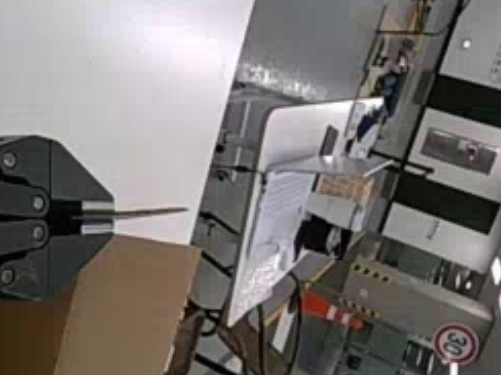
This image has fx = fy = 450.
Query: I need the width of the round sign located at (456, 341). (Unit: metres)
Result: 0.42 meters
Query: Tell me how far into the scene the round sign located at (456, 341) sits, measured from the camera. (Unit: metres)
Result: 4.64 meters
